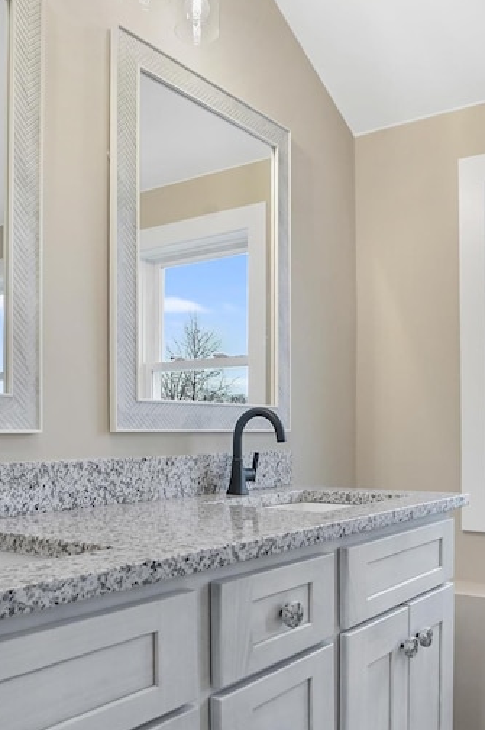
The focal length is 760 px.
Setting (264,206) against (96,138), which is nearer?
(96,138)

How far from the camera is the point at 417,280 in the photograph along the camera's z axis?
2.62 m

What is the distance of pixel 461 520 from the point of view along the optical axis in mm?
2465

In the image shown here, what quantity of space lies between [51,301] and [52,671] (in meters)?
0.96

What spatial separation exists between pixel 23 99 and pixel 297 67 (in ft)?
3.86

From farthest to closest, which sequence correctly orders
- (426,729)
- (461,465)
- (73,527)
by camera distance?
(461,465), (426,729), (73,527)

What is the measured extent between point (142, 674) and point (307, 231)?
178 centimetres

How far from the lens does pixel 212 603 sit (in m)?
1.12

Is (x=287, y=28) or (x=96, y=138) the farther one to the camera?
(x=287, y=28)

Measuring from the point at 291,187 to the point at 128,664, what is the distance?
1.79m

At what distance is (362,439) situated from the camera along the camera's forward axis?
2706 mm

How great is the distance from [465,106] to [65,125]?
4.70 ft

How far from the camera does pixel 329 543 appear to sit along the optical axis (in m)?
1.41

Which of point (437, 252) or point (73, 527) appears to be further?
point (437, 252)

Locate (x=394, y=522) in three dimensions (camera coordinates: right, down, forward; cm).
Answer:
(33, 34, 160)

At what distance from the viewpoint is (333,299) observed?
2.63 metres

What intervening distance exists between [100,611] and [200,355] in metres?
1.15

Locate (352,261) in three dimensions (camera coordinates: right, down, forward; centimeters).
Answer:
(40, -37, 276)

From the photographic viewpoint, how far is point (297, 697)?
1292 mm

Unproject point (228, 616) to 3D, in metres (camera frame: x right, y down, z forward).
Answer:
(-0.02, 0.38, 1.13)

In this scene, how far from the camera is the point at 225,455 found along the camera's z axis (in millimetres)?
2109

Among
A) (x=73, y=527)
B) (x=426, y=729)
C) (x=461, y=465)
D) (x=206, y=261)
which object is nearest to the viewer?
(x=73, y=527)

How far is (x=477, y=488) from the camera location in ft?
7.95
